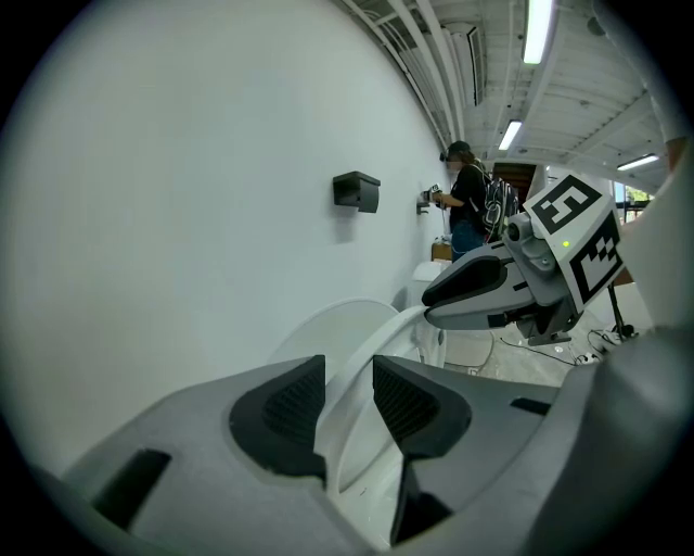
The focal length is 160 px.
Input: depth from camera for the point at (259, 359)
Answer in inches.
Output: 16.0 inches.
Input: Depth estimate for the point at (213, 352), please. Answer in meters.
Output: 0.307 meters.
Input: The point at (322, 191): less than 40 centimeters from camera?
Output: No.
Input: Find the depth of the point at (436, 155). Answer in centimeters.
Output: 215.2 centimeters.
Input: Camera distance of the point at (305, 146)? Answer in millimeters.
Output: 423 millimeters.
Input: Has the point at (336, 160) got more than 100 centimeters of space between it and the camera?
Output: No.
